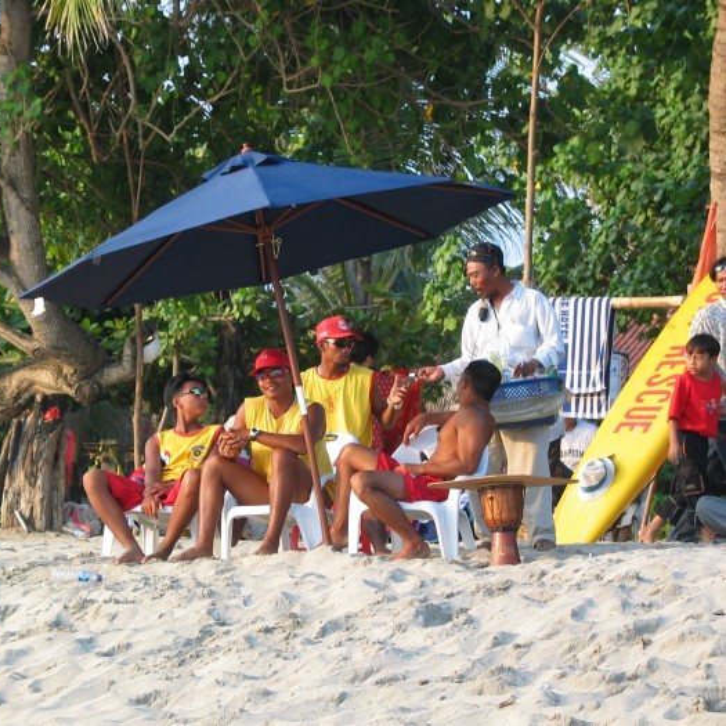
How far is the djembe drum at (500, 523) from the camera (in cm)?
1074.6
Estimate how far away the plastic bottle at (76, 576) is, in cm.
1183.6
